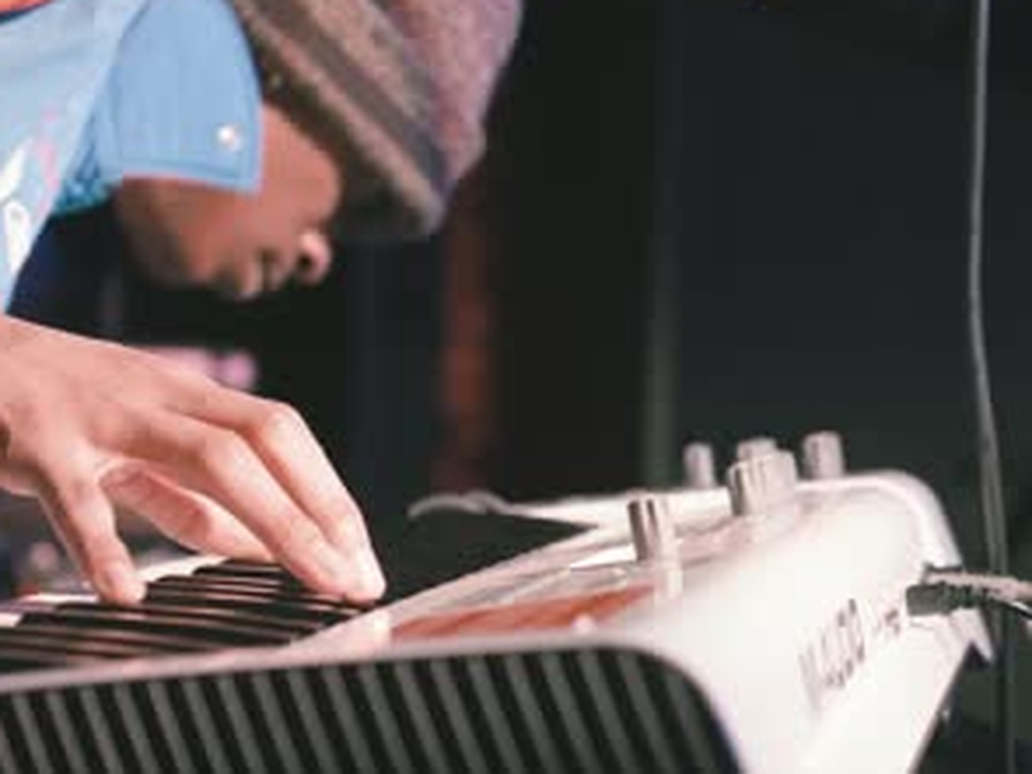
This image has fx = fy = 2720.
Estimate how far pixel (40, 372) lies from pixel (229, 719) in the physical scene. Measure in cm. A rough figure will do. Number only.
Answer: 17
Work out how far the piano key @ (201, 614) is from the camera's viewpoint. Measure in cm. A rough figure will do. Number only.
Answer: 91
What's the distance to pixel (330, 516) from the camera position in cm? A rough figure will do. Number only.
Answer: 93
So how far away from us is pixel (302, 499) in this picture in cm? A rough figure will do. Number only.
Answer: 91
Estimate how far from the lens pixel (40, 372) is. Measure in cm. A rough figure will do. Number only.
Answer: 90
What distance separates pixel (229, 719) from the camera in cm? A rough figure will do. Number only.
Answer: 79
